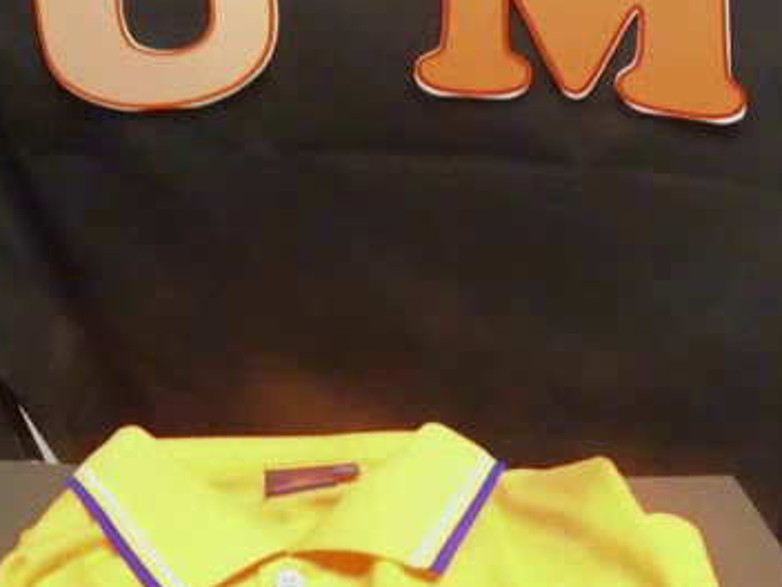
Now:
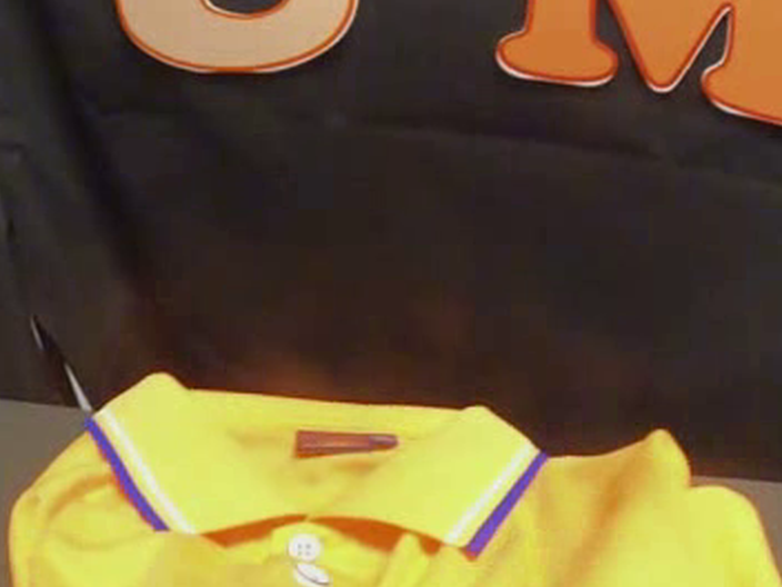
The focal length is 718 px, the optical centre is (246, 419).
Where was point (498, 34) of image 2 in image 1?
[415, 54]
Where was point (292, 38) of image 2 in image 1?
[215, 72]
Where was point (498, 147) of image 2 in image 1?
[422, 166]
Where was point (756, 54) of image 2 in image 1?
[667, 53]
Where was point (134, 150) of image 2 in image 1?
[68, 192]
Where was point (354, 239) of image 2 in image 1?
[289, 264]
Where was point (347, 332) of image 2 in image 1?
[290, 355]
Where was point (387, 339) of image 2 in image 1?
[330, 358]
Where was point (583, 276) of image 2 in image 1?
[514, 284]
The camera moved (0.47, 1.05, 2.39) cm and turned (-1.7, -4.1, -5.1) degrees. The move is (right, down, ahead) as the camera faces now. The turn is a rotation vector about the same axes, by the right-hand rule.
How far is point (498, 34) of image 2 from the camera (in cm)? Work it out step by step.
In image 1: (415, 54)
Lens distortion: too large to triangulate
Estimated depth: about 58.5 cm
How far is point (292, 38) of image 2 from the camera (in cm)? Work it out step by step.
In image 1: (215, 72)
Lens distortion: too large to triangulate
Estimated depth: about 64.5 cm
